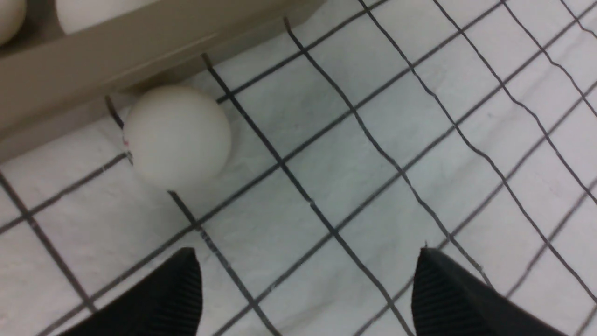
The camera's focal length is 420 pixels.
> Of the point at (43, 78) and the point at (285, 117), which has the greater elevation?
the point at (43, 78)
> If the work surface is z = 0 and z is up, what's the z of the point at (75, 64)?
about 91 millimetres
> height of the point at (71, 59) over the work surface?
about 91 millimetres
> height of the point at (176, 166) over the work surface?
about 22 millimetres
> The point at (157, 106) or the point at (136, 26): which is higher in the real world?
the point at (136, 26)
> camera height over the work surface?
about 181 millimetres
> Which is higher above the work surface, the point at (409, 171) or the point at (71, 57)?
the point at (71, 57)
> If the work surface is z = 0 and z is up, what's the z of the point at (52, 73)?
about 91 millimetres
